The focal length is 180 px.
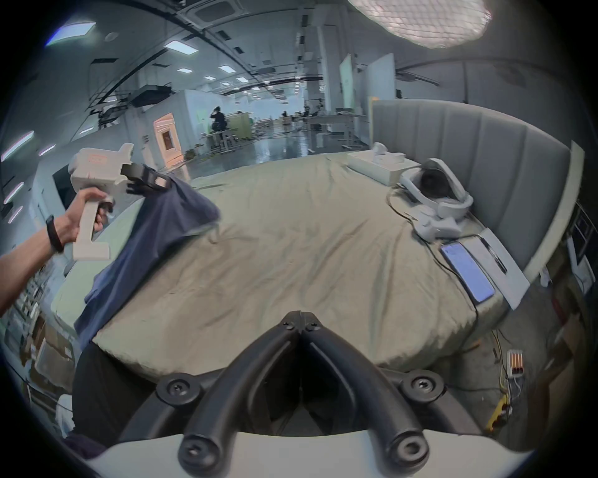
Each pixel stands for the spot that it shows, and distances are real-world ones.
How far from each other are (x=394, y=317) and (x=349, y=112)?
3.92 meters

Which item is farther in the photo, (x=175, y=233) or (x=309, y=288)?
(x=175, y=233)

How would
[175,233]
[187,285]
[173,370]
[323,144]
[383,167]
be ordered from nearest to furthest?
1. [173,370]
2. [187,285]
3. [175,233]
4. [383,167]
5. [323,144]

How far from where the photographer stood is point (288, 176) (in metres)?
0.77

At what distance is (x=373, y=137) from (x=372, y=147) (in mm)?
86

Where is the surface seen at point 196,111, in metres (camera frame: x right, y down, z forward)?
(-3.919, -4.900, 4.914)

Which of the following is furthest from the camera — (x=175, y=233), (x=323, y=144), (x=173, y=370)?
(x=323, y=144)

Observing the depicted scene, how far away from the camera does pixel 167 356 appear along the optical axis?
20.4 centimetres

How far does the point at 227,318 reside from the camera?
26.7 cm

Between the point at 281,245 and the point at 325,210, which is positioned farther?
the point at 325,210

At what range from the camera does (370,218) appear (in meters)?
0.45

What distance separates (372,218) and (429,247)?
0.17 metres

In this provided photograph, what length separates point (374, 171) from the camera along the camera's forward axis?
2.098ft

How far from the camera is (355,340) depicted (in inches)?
8.64

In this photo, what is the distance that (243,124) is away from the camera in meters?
5.44

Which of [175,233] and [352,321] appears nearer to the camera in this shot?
[352,321]

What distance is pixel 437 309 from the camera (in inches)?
8.85

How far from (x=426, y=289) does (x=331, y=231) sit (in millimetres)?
251

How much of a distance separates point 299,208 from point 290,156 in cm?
323.4

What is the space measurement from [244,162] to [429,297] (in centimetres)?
391.1

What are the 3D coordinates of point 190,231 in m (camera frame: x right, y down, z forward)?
(-0.309, -0.021, 0.446)

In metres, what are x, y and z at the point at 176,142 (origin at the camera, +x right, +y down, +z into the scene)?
(-4.980, -3.920, 5.365)

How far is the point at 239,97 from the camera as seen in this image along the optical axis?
516.4 centimetres
